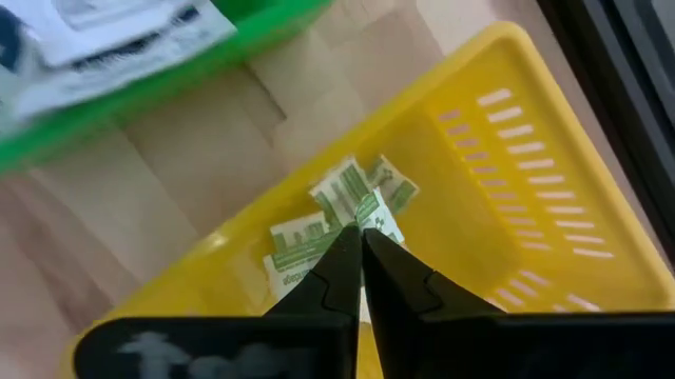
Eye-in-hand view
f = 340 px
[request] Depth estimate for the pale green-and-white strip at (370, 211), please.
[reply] 13.0 cm.
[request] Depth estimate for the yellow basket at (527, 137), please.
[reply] 11.5 cm.
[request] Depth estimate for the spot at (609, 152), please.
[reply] 17.1 cm.
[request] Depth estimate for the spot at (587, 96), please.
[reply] 16.5 cm.
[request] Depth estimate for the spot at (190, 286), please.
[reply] 13.4 cm.
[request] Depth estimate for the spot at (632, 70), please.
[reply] 15.1 cm.
